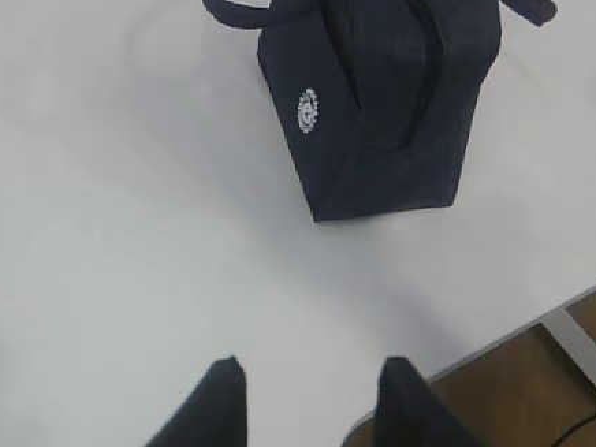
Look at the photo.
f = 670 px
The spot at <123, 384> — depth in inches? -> 18.0
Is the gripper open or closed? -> Open
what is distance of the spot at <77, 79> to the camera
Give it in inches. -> 24.0
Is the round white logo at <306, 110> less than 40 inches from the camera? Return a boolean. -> True
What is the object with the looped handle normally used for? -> It is normally used for carrying things.
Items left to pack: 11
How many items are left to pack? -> 11 items
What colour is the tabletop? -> The tabletop is white.
